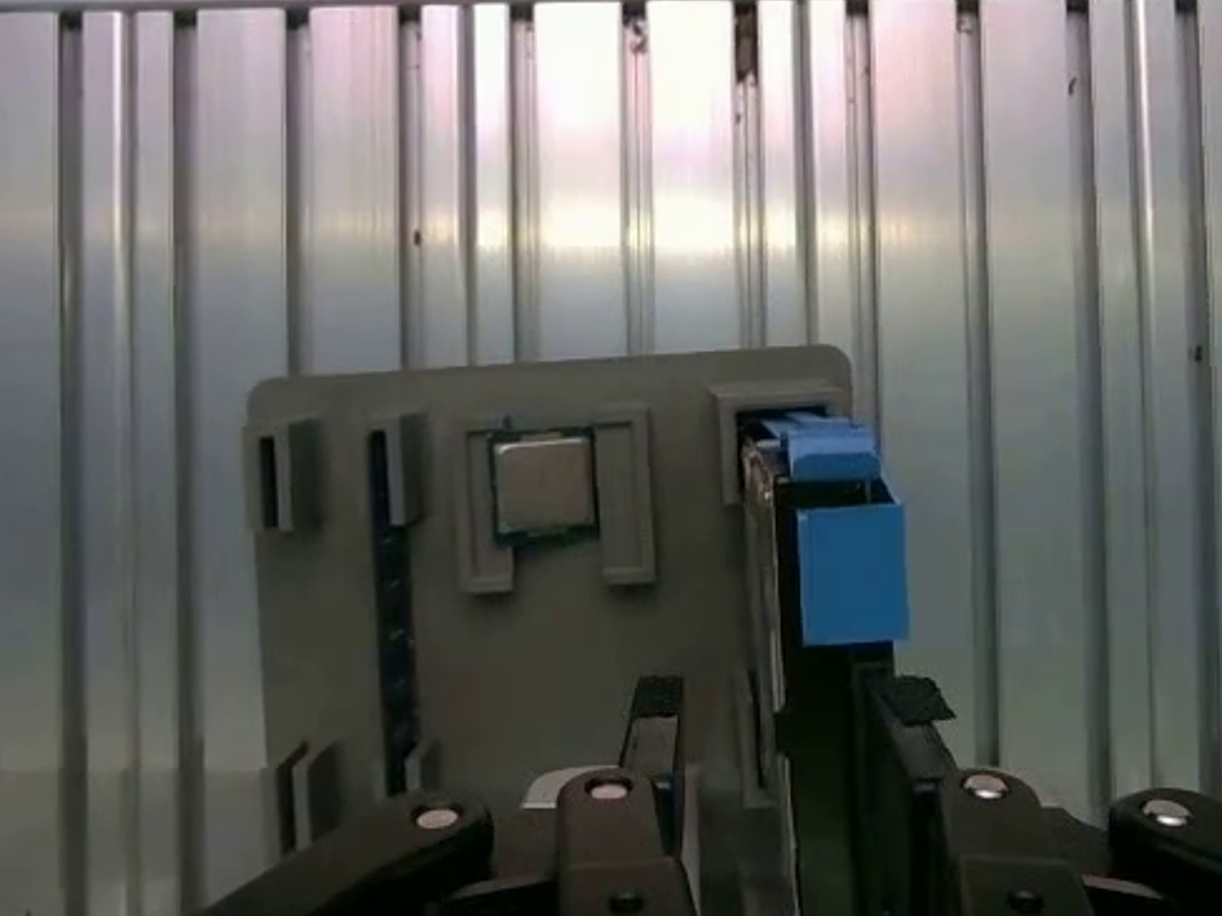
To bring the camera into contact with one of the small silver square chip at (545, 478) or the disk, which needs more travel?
The small silver square chip.
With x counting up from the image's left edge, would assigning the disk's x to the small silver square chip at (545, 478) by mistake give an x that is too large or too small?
Too large.
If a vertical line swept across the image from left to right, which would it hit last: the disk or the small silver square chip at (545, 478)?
The disk.
